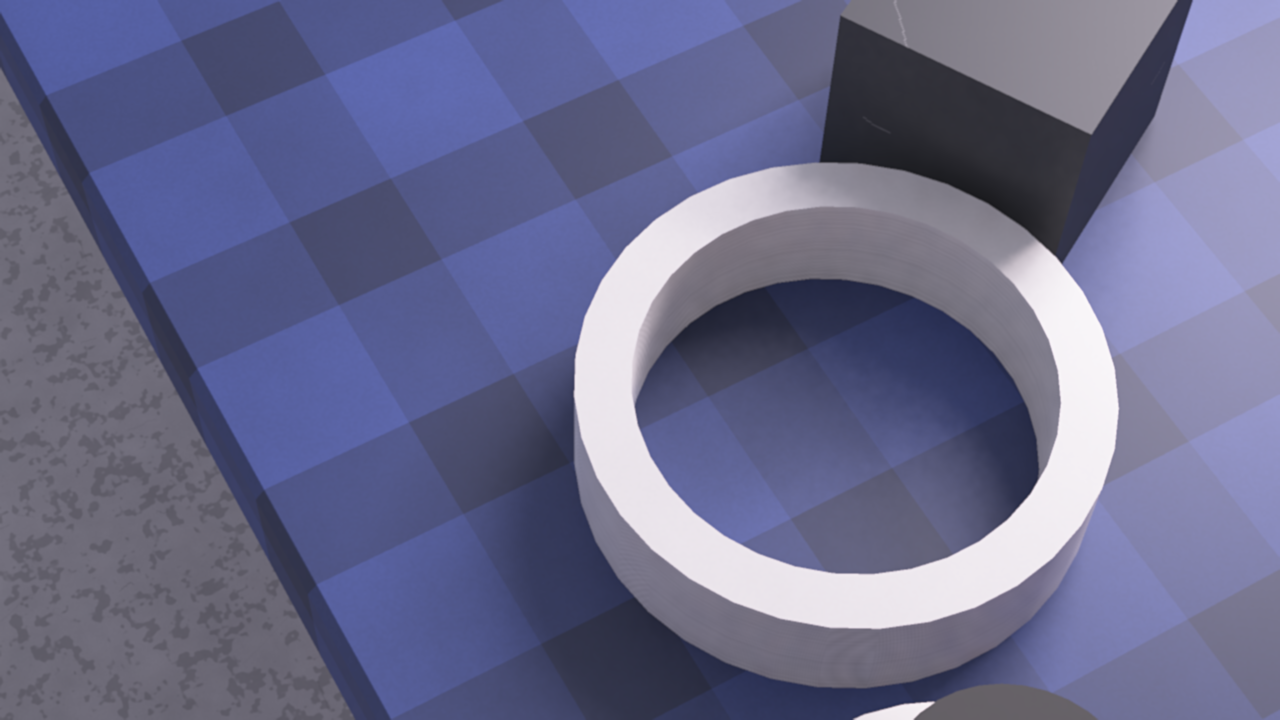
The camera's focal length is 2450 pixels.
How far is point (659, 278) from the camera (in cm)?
44.3
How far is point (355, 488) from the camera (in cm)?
44.6
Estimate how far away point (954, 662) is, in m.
0.428
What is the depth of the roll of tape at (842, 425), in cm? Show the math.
Real size ≈ 9.5 cm
Opposite edges: (575, 425), (1116, 425)
Size in the image = 1116 - 575 = 541 px
Depth = focal length * real size / size in the image = 2450 * 9.5 / 541 = 43.0 cm
